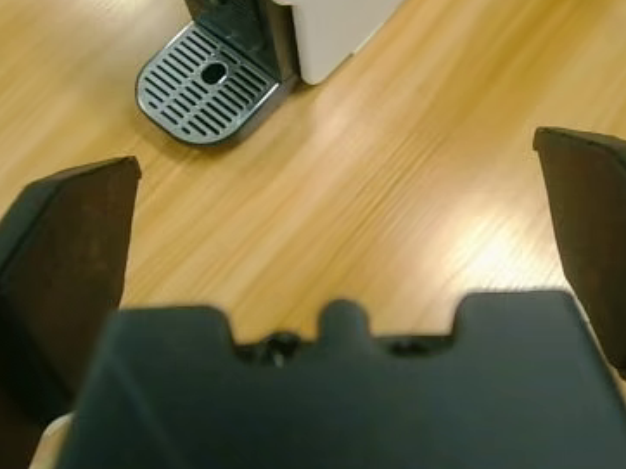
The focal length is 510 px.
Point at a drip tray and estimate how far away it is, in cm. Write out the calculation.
Position in the image: (199, 90)
Edge pixels: (174, 135), (236, 51)
Size in pixels = √((236 - 174)² + (135 - 51)²) = 104 px
Actual size ≈ 7.3 cm
Depth = focal length · actual size / size in pixels = 510 · 7.3 / 104 = 35.8 cm
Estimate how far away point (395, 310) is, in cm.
32.5
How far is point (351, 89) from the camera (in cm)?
37.8
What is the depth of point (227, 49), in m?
0.36
